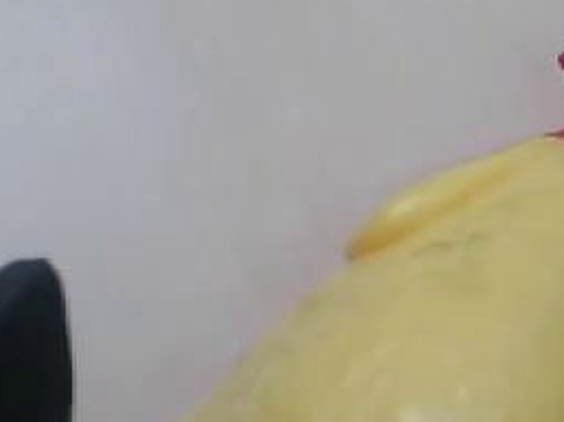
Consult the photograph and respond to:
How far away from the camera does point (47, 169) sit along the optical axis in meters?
0.233

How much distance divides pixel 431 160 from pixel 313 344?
0.350 ft

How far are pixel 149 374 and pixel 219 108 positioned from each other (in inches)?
2.46

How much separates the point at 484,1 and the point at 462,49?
0.019 metres

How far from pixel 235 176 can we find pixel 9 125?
0.157ft

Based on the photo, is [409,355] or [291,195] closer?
[409,355]

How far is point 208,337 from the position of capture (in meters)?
0.222

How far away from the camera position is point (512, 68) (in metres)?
0.269

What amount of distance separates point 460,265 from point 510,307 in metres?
0.012

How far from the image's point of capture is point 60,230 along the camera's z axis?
0.227 m

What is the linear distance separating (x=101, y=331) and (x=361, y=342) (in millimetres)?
83

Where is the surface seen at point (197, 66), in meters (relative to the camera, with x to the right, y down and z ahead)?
(-0.020, -0.033, 0.251)

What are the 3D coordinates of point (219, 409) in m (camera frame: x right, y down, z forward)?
(-0.008, 0.027, 0.161)

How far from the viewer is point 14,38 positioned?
24.6cm

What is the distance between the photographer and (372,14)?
0.884ft

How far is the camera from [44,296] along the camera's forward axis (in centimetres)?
11.6

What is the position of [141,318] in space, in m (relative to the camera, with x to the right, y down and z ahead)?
(-0.027, 0.020, 0.222)

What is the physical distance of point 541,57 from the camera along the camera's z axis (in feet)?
0.895

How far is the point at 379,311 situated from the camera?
0.154 metres
